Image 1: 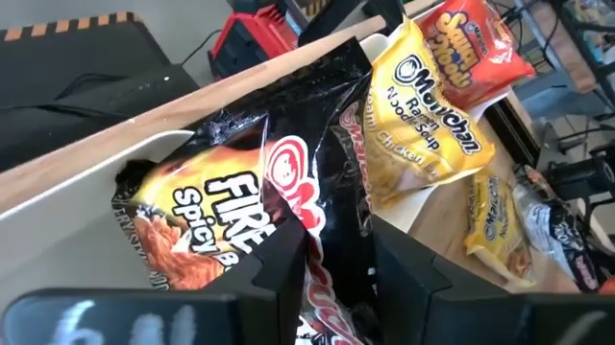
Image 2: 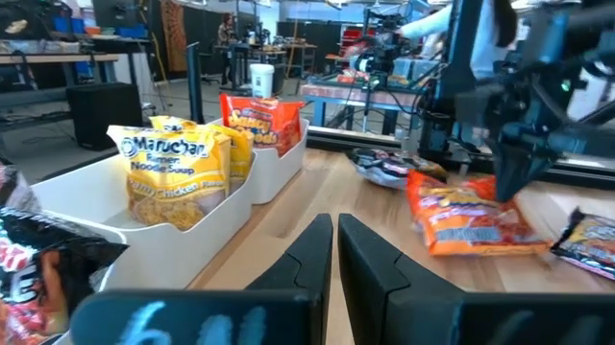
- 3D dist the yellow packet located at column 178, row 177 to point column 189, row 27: 589.9 cm
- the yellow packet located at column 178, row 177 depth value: 31.6 cm
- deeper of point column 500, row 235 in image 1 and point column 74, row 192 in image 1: Point column 500, row 235 in image 1
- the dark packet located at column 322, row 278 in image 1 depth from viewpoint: 9.6 cm
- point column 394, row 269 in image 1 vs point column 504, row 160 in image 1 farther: Point column 504, row 160 in image 1
